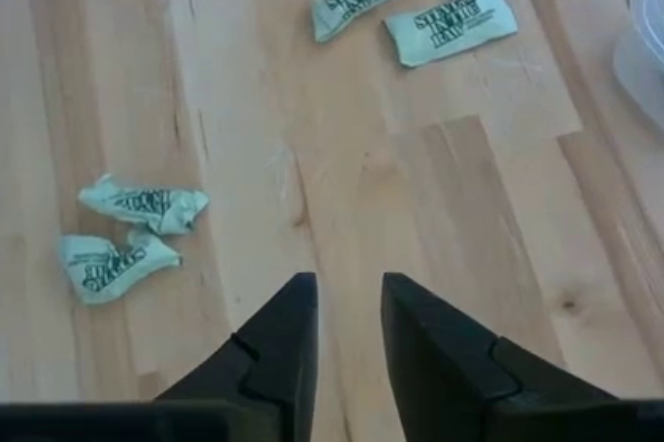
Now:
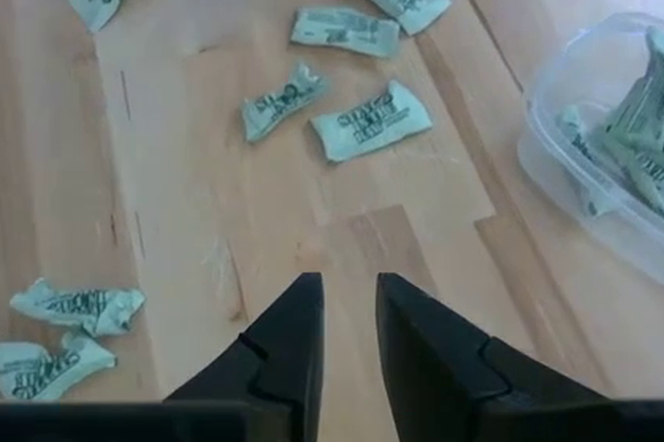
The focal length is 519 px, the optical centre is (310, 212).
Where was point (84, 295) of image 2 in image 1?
[149, 194]
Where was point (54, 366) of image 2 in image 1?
[121, 261]
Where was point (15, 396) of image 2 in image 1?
[85, 288]
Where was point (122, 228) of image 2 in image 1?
[186, 129]
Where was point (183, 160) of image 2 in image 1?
[247, 60]
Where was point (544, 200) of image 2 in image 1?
[638, 116]
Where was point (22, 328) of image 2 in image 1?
[91, 223]
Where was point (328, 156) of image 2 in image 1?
[402, 60]
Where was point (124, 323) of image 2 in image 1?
[188, 223]
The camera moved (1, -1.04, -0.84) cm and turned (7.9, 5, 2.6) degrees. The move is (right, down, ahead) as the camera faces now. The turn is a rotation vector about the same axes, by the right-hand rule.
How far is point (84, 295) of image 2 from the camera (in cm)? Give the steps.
Match in image 1: (149, 194)
Lens distortion: small
With the camera's turn undone = (149, 194) rotated by (-7.9, -5, -2.6) degrees = (98, 275)
Parallax in y = 275 - 295 = -20 px
Pixels from centre = 275 - 212 = 63 px
Depth = (focal length * move down - pixels from centre * move ahead) / parallax = (519 * (-1.04) - 63 * (-0.84)) / (-20) = (-539.76 - (-52.92)) / (-20) = -486.84 / (-20) = 24.3 cm
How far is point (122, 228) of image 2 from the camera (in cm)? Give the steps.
Match in image 1: (186, 129)
Lens distortion: small
With the camera's turn undone = (186, 129) rotated by (-7.9, -5, -2.6) degrees = (137, 207)
Parallax in y = 207 - 228 = -21 px
Pixels from centre = 207 - 212 = -5 px
Depth = (focal length * move down - pixels from centre * move ahead) / parallax = (519 * (-1.04) - (-5) * (-0.84)) / (-21) = (-539.76 - 4.2) / (-21) = -543.96 / (-21) = 25.9 cm
